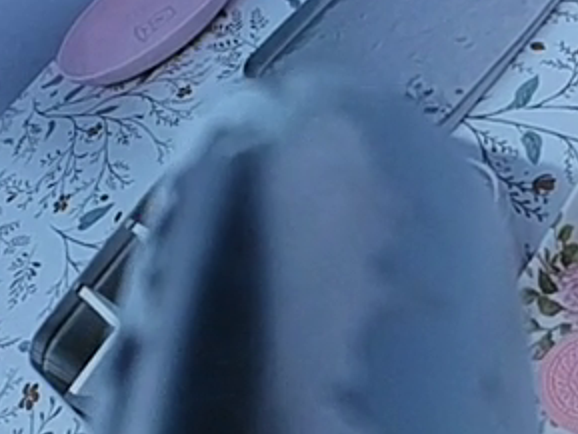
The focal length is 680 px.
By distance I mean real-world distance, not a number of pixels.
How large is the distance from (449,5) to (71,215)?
304 mm

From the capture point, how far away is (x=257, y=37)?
1.694 ft

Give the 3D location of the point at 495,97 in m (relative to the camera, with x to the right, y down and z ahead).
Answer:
(0.112, -0.066, 0.358)

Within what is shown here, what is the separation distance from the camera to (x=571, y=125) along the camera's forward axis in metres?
0.320

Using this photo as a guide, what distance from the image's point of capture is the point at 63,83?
0.645 metres

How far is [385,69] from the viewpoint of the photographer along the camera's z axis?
411 millimetres

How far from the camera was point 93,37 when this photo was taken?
64.8cm

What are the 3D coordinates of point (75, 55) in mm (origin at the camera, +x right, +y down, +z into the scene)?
(-212, -154, 634)

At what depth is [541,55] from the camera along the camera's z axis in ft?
1.181

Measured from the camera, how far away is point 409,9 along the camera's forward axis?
1.439 ft

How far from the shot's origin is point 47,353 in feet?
1.064

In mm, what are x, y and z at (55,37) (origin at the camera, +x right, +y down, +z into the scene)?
(-280, -206, 756)

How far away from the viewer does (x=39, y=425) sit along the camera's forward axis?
373 mm
